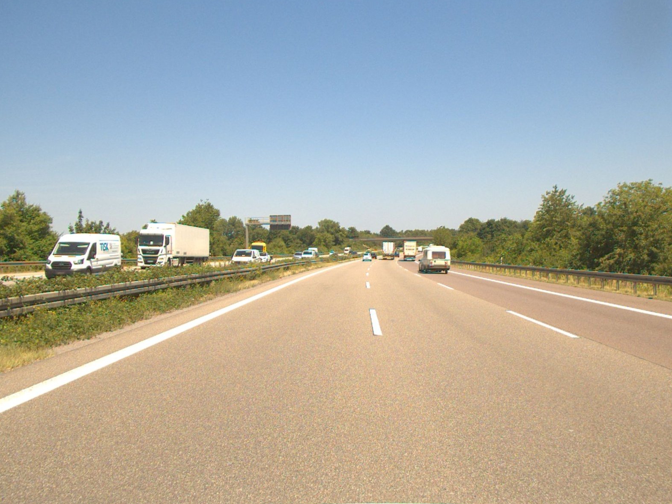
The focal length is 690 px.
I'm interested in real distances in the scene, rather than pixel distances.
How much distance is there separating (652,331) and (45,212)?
56.9m

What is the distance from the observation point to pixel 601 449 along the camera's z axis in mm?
5372

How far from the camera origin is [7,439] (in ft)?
19.0

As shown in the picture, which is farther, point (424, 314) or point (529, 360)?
point (424, 314)

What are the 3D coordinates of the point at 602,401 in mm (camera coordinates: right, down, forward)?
(2792, 1499, 7163)

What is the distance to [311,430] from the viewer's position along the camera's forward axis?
5991 mm

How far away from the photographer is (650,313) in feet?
60.8

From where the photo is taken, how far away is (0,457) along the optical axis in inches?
206

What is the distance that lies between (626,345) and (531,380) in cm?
420

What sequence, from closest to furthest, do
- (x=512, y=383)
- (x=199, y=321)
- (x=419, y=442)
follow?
(x=419, y=442)
(x=512, y=383)
(x=199, y=321)

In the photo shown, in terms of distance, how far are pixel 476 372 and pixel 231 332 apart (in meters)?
5.83

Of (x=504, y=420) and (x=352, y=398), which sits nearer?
(x=504, y=420)

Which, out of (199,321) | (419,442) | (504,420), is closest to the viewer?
(419,442)

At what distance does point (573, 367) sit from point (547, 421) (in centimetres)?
326

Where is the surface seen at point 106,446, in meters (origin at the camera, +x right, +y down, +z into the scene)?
(-1.82, 1.46, 5.55)

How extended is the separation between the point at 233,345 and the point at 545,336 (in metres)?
5.82

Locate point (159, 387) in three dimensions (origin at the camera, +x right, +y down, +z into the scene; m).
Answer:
(-2.02, 1.48, 8.02)

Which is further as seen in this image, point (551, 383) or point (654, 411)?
point (551, 383)

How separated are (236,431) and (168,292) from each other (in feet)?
50.8

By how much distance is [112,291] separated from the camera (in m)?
17.0

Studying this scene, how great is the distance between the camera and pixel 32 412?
21.9 feet

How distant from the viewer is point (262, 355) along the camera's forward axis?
1030cm

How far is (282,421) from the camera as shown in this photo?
6383 mm
